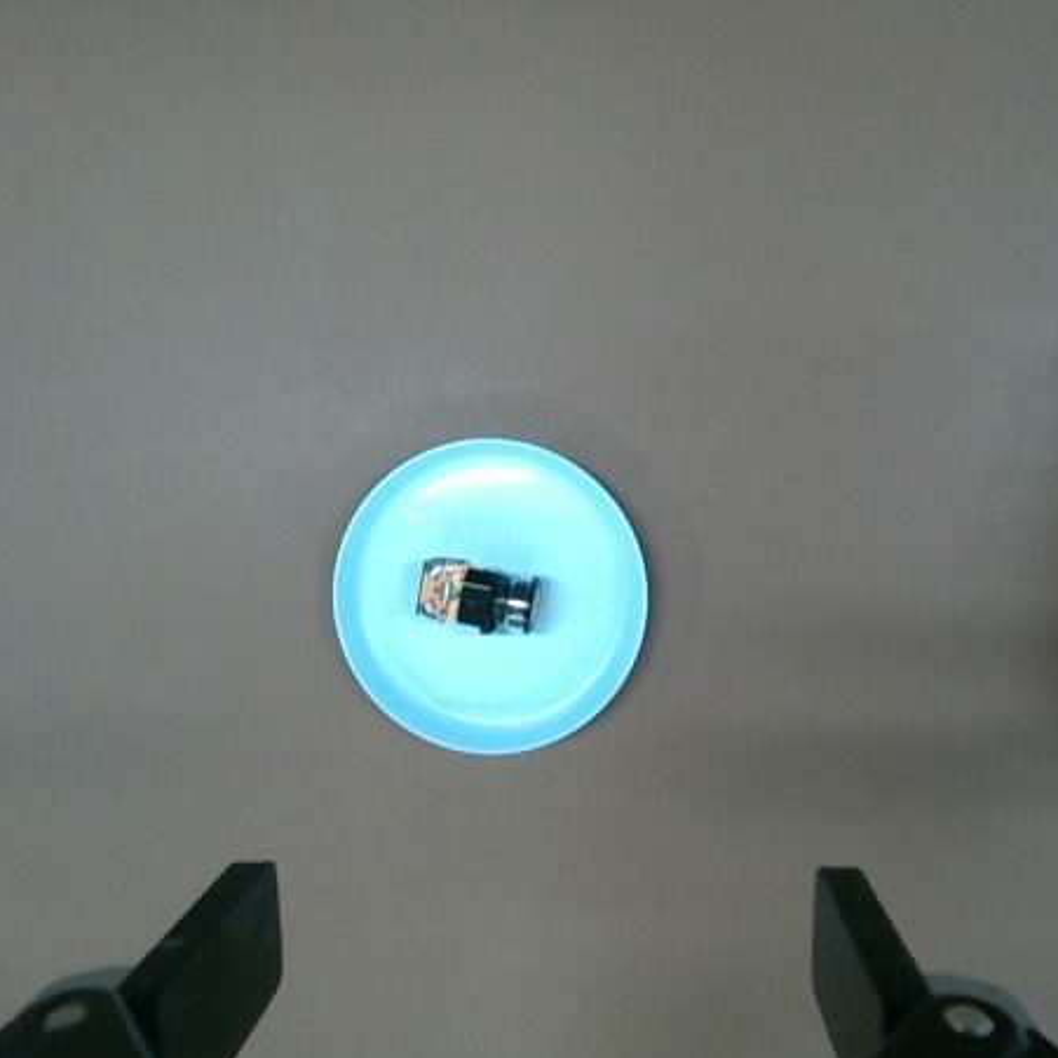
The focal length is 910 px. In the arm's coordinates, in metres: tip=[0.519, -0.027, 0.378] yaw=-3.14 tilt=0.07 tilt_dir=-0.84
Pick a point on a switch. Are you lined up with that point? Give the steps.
Switch: pixel (475, 594)
Where the gripper would land: (615, 654)
Gap right in the picture: about -0.079 m
Gap up in the picture: about 0.037 m
Picture right, in the arm's axes = (cos(yaw), sin(yaw)) = (cos(-3.14), sin(-3.14)) = (-1.000, -0.002)
Picture up, in the arm's axes = (-sin(yaw), cos(yaw)) = (0.002, -1.000)
Move = gap right * picture right + gap up * picture up = -0.079 * (-1.000, -0.002) + 0.037 * (0.002, -1.000) = (0.079, -0.037) m
Goal = tip + move = (0.519, -0.027) + (0.079, -0.037) = (0.598, -0.064) m
Distance to move = sqrt(0.079^2 + (-0.037)^2) = 0.087 m
Lined up (within 0.02 m)? 0.087 >= 0.02, so no
